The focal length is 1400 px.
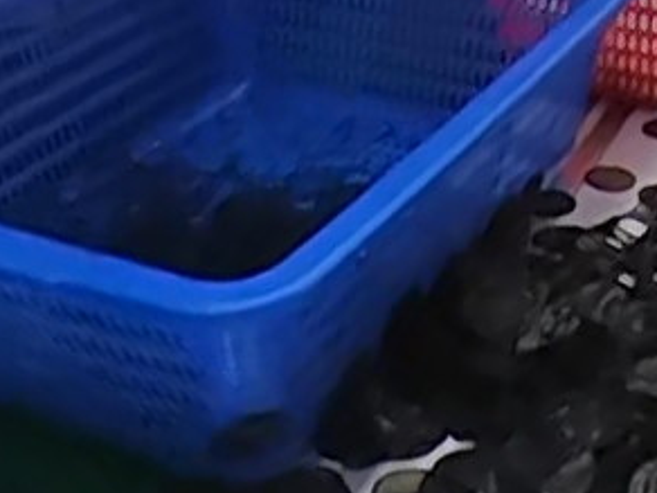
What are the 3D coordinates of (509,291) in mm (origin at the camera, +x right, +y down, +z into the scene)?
(83, 21, 639)

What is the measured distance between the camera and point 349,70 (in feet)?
2.664

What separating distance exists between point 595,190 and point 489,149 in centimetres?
9.1

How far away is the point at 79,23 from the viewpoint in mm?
772

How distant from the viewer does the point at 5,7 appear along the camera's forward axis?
2.457 ft

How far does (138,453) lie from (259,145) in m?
0.265

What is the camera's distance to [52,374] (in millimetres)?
569

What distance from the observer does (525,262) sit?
26.32 inches

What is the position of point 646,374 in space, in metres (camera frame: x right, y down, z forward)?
(0.129, 0.052, 0.561)

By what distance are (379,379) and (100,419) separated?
112 mm

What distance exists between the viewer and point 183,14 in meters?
0.801

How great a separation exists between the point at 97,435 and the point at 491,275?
0.192 m

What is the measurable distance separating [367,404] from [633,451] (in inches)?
4.49

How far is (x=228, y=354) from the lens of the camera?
0.508 metres

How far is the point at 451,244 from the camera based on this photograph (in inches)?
25.68

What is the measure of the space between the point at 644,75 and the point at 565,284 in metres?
0.218

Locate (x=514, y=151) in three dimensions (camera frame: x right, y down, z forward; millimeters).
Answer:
(103, -52, 768)

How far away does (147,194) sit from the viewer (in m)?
0.750
